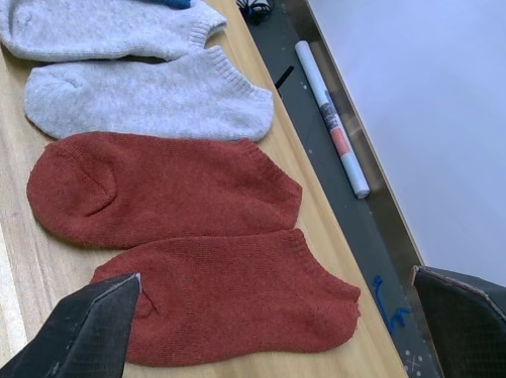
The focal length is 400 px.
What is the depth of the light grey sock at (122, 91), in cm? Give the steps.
Physical size ≈ 20.5 cm
Endpoints: (25, 90), (271, 93)
Size in pixels = √((271 − 25)² + (93 − 90)²) = 246 px
Depth = focal length × physical size ÷ size in pixels = 400 × 20.5 ÷ 246 = 33.3 cm
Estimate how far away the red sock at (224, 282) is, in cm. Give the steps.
Physical size ≈ 8.4 cm
Endpoints: (220, 237), (233, 356)
Size in pixels = √((233 − 220)² + (356 − 237)²) = 120 px
Depth = focal length × physical size ÷ size in pixels = 400 × 8.4 ÷ 120 = 28.0 cm
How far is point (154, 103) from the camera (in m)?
0.319
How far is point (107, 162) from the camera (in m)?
0.272
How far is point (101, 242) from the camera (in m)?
0.254
